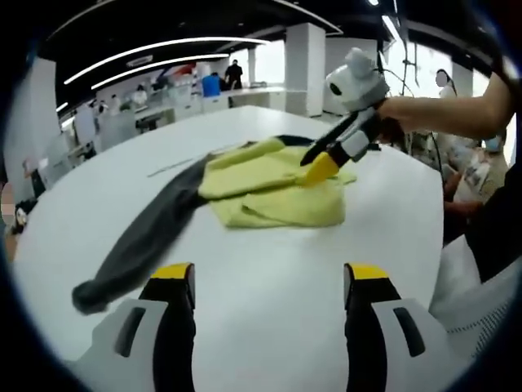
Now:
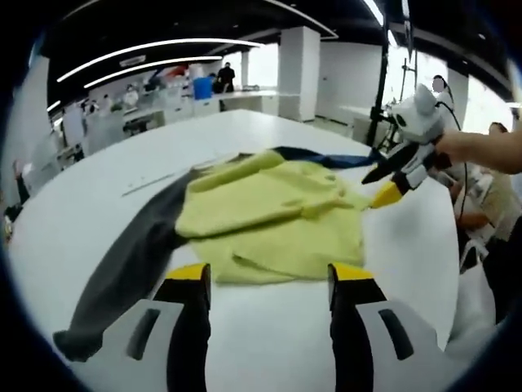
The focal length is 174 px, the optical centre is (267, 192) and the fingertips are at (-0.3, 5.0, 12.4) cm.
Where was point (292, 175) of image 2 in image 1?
[291, 157]
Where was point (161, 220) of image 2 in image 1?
[186, 188]
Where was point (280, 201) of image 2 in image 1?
[281, 174]
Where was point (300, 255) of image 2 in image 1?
[294, 209]
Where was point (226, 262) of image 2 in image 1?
[237, 213]
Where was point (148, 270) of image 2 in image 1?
[175, 222]
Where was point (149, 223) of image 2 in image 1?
[176, 191]
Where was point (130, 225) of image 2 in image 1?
[159, 194]
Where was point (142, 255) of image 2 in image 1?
[171, 211]
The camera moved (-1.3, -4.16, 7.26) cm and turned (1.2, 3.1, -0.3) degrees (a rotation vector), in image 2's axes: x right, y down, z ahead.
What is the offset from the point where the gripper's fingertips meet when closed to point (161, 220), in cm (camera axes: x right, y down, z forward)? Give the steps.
Match in image 1: (186, 188)
Lens distortion: too large to triangulate
Depth by eye: about 20.9 cm
Right of the camera: about -14.9 cm
Down from the camera: about 4.1 cm
Offset = (right, down, depth) - fingertips = (-14.9, 4.1, 20.9) - (-0.3, 5.0, 12.4) = (-14.6, -0.9, 8.5) cm
Between the fingers? no
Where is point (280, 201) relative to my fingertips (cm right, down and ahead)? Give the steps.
Match in image 1: (281, 174)
Lens distortion: small
With the camera's turn undone = (281, 174) rotated by (-1.2, -3.1, 0.3) degrees = (272, 178)
Shift in y = 178 - 201 = -23 px
Pixels from centre = 178 - 192 = -14 px
Depth = (focal length * move down - pixels from centre * move ahead) / shift = (174 * (-4.16) - (-14) * 7.26) / (-23) = (-723.84 - (-101.64)) / (-23) = -622.2 / (-23) = 27.1 cm
Right of the camera = (x - centre x) * depth / focal length = (280 - 267) * 27.1 / 174 = 2.0 cm
Down from the camera = (y - centre y) * depth / focal length = (201 - 192) * 27.1 / 174 = 1.4 cm
Offset = (right, down, depth) - fingertips = (2.0, 1.4, 27.1) - (-0.3, 5.0, 12.4) = (2.3, -3.6, 14.7) cm
Between the fingers? no
